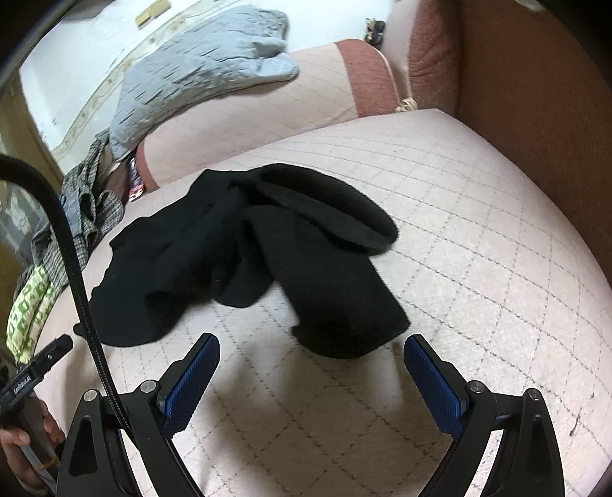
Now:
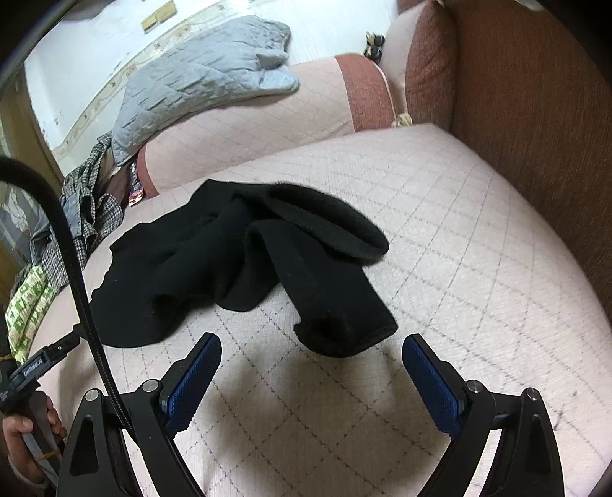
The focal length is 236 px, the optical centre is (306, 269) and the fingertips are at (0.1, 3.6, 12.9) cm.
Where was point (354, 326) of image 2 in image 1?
[360, 324]
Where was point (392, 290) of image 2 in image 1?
[403, 282]
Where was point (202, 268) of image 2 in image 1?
[197, 261]
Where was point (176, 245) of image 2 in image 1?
[174, 238]
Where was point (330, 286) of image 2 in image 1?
[335, 279]
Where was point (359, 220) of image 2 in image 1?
[365, 205]
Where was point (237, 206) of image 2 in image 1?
[234, 195]
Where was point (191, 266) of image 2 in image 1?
[186, 258]
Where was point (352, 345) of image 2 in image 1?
[359, 345]
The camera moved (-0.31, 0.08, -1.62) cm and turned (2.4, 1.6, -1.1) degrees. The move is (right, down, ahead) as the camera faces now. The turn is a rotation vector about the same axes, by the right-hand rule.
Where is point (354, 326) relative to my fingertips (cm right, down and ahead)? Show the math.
Match in image 1: (360, 324)
Lens distortion: small
Without the rotation = (360, 324) rotated by (-2.4, -1.6, 1.1) degrees = (352, 335)
Disparity in y = 335 - 326 = 9 px, too small to triangulate
Estimated depth ~ 14.1 cm
Right of the camera ~ 3.0 cm
Down from the camera ~ 3.5 cm
Offset = (right, down, depth) - fingertips = (3.0, 3.5, 14.1) - (0.1, 3.6, 12.9) = (2.9, -0.1, 1.2) cm
Between the fingers? maybe
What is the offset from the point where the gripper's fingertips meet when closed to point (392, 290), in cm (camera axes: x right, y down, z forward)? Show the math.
Match in image 1: (403, 282)
Lens distortion: small
Without the rotation = (403, 282) rotated by (-2.4, -1.6, 1.1) degrees = (395, 294)
Disparity in y = 294 - 290 = 4 px, too small to triangulate
Estimated depth ~ 17.2 cm
Right of the camera ~ 6.6 cm
Down from the camera ~ 1.7 cm
Offset = (right, down, depth) - fingertips = (6.6, 1.7, 17.2) - (0.1, 3.6, 12.9) = (6.5, -1.9, 4.3) cm
Between the fingers? no
